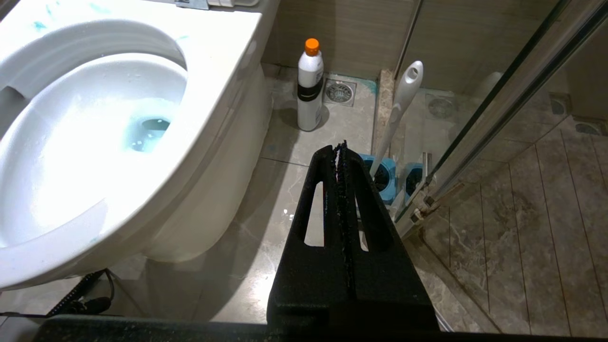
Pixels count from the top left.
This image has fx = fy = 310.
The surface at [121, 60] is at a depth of 54.2 cm.
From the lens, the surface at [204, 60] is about 45.2 cm away.
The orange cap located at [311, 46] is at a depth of 67.5 cm.
